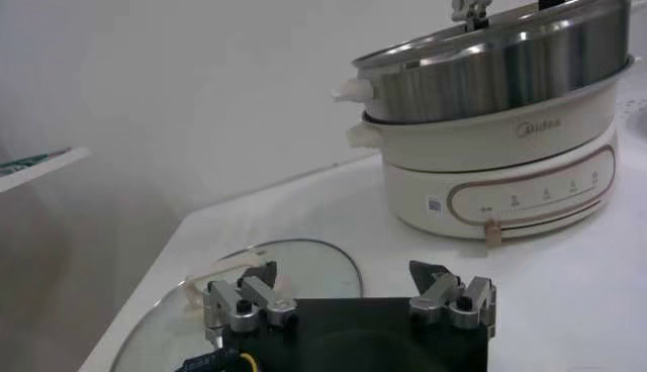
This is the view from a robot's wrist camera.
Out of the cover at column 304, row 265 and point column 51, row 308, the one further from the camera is point column 51, row 308.
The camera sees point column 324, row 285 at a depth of 386 mm.
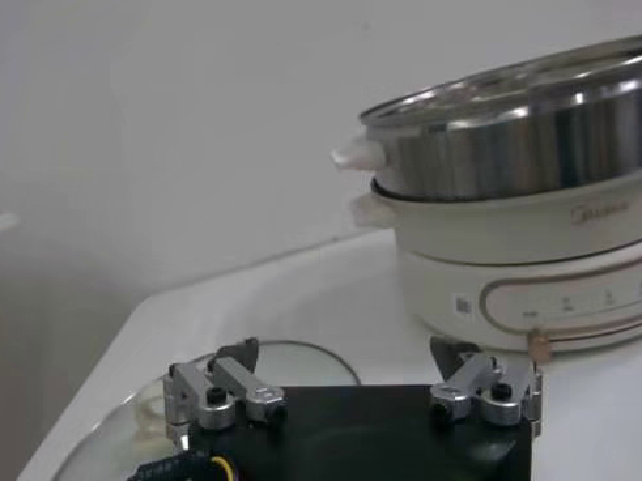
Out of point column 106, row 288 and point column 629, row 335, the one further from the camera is point column 106, row 288.
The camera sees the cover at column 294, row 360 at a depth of 454 mm.
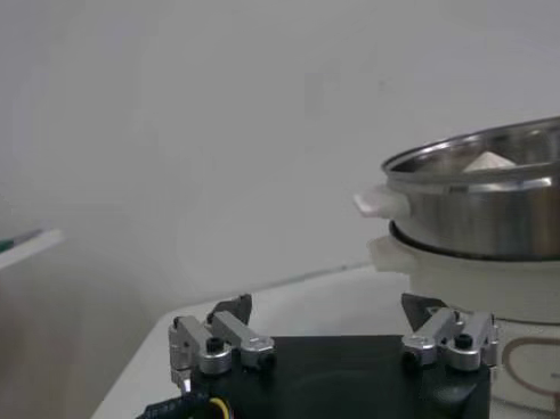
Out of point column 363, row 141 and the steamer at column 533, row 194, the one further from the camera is point column 363, row 141.
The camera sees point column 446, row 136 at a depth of 661 mm.
